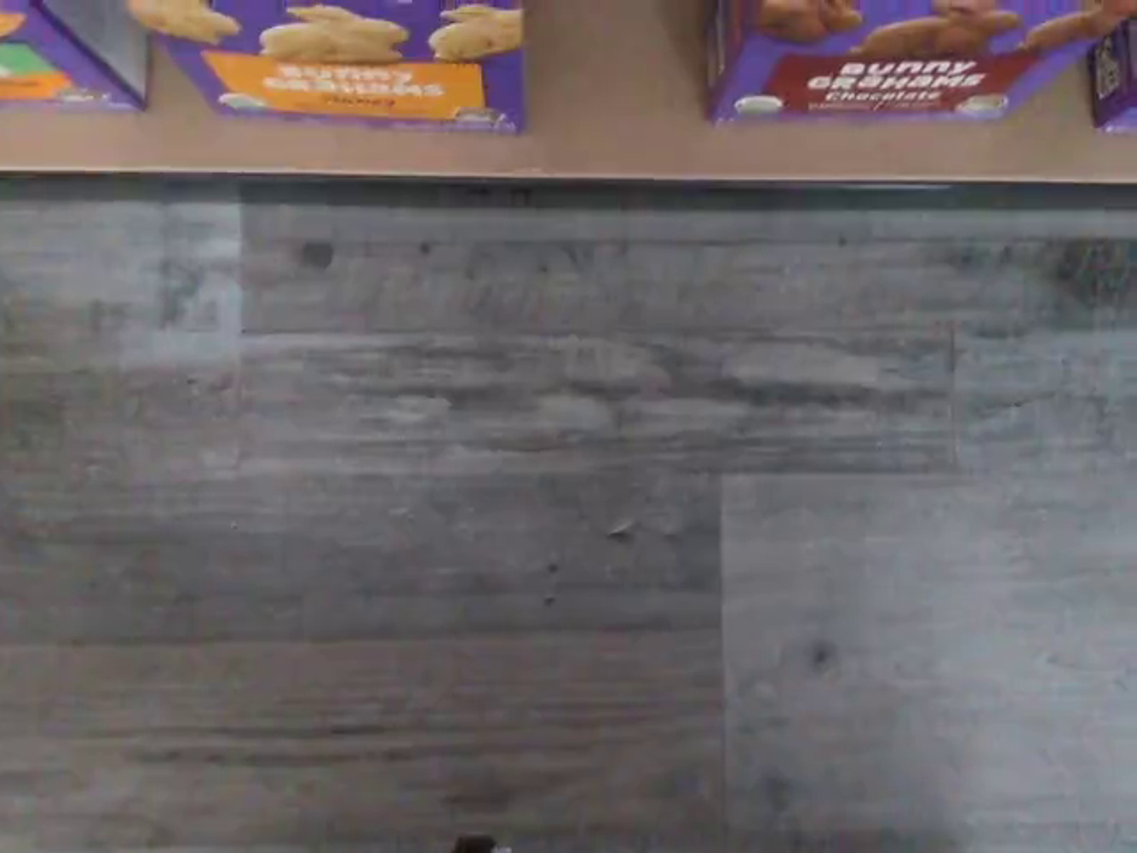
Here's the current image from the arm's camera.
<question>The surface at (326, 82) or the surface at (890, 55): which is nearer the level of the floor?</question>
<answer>the surface at (326, 82)</answer>
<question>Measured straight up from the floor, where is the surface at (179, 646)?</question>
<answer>roughly 0.000 m</answer>
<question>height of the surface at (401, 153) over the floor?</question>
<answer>roughly 0.068 m</answer>
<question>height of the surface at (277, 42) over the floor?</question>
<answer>roughly 0.169 m</answer>
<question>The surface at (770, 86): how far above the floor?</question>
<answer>roughly 0.119 m</answer>
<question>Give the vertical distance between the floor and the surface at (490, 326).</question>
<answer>roughly 0.000 m</answer>
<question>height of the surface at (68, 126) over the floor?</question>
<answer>roughly 0.071 m</answer>
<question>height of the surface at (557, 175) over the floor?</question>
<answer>roughly 0.068 m</answer>
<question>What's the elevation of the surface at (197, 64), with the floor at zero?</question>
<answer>roughly 0.139 m</answer>
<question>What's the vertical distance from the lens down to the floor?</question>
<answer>roughly 0.560 m</answer>
